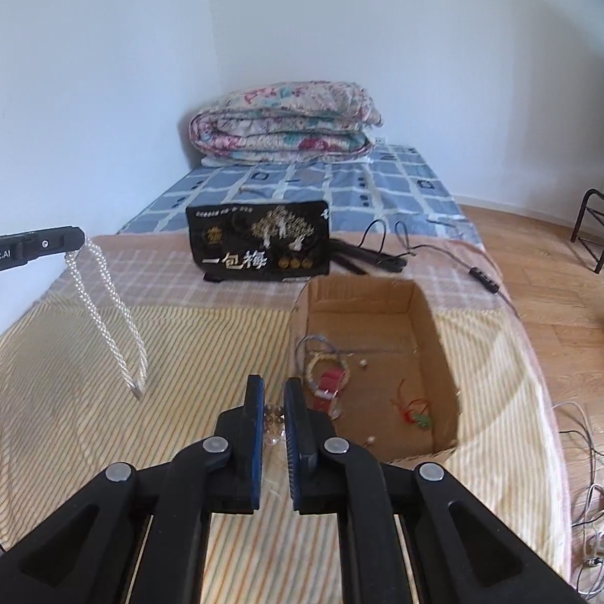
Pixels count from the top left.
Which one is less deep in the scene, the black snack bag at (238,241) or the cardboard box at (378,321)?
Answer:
It's the cardboard box.
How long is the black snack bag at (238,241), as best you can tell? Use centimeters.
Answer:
I'd say 23.3 centimeters.
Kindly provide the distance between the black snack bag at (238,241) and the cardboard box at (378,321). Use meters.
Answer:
roughly 0.259 meters
